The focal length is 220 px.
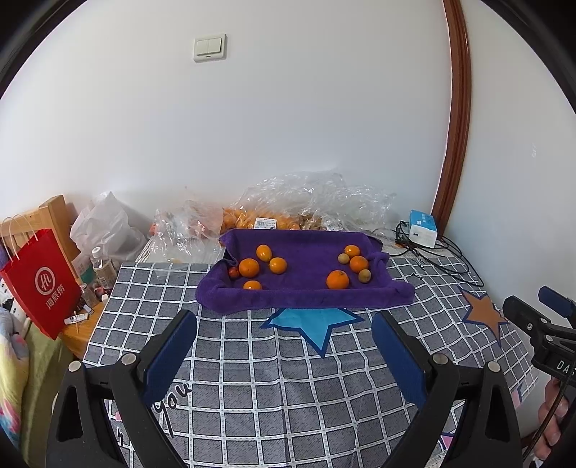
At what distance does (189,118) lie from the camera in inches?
19.53

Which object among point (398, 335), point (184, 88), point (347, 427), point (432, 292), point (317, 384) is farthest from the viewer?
point (184, 88)

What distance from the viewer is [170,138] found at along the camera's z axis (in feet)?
1.702

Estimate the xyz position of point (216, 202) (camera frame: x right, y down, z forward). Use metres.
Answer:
(-0.205, -0.142, 0.638)

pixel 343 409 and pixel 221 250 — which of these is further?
pixel 221 250

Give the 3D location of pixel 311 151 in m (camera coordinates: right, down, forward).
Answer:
(0.078, -0.280, 0.581)

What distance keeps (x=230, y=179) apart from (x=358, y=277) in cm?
43.9

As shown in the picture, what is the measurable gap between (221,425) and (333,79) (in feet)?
2.514

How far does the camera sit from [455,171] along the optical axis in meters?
0.566

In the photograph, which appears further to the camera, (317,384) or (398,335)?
(317,384)

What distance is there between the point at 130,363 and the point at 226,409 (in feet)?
0.736

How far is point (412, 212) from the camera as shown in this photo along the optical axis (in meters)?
0.644

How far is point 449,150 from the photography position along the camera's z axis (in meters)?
0.555

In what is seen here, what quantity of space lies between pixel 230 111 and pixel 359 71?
388 millimetres

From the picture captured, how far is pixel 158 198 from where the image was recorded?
24.04 inches

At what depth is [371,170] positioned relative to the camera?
2.034ft

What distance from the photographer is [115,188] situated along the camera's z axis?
1.861 feet

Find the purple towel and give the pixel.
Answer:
(306, 284)
